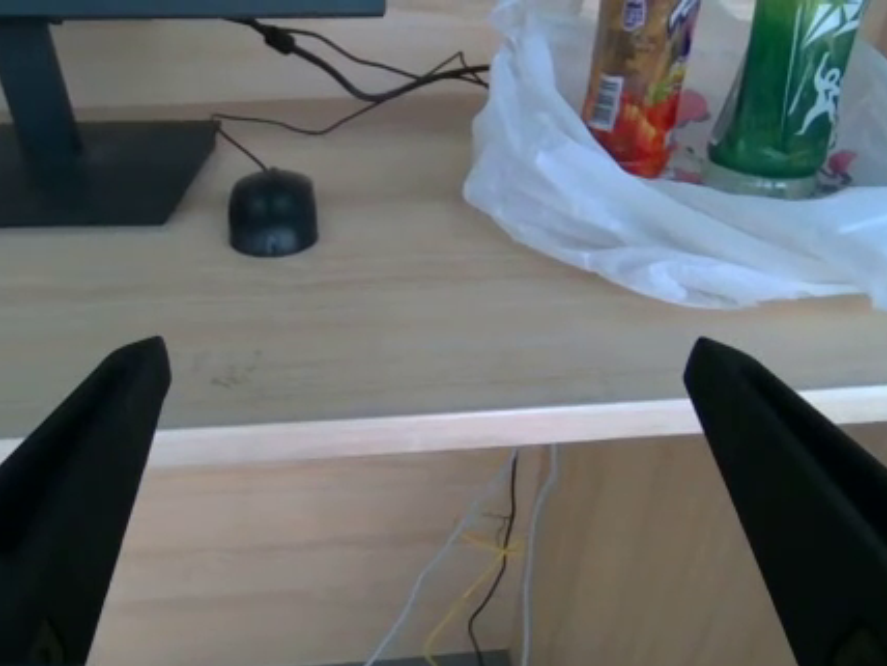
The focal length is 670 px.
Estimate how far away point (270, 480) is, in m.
0.891
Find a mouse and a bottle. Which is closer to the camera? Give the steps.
Mouse: at (270, 208), depth ~ 36.9 cm
Bottle: at (771, 137), depth ~ 40.6 cm
Compare the depths: 36.9 < 40.6
Closer to the camera: mouse
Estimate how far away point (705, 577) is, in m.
0.525
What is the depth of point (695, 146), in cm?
45.5
